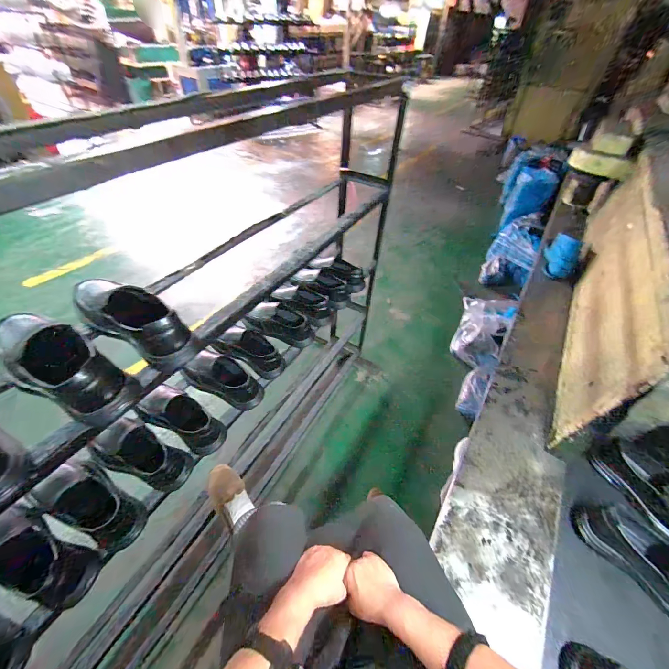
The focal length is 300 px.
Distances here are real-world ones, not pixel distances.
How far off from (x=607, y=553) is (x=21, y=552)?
3.663ft

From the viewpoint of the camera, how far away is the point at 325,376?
5.086 feet

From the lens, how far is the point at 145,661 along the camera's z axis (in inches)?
35.75

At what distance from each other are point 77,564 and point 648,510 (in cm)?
119.0

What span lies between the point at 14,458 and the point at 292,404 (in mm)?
1082

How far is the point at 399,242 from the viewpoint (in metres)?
2.73

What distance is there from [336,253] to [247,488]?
105.3 centimetres

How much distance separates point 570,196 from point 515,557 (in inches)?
61.43

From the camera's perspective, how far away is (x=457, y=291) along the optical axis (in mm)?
2584

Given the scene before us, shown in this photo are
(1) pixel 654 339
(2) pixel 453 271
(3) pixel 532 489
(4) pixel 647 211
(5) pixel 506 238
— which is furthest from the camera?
(2) pixel 453 271

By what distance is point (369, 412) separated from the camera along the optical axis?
5.501 feet

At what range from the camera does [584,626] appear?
576 millimetres

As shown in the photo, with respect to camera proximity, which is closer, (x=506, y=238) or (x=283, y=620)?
(x=283, y=620)

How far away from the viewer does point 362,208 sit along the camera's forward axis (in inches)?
35.77

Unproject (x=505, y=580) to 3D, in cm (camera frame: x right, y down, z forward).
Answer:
(32.3, 46.3, 56.3)

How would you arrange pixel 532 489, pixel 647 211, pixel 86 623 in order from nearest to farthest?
pixel 532 489
pixel 647 211
pixel 86 623

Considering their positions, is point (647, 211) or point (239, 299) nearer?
point (239, 299)

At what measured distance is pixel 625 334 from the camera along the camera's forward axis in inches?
26.69

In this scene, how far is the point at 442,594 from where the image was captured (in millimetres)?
548

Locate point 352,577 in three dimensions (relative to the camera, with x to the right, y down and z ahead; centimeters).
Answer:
(3.0, 39.3, 48.4)

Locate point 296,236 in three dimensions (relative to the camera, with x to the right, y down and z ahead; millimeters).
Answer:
(-329, -849, 2586)

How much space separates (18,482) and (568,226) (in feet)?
6.51

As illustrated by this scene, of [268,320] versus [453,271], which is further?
[453,271]
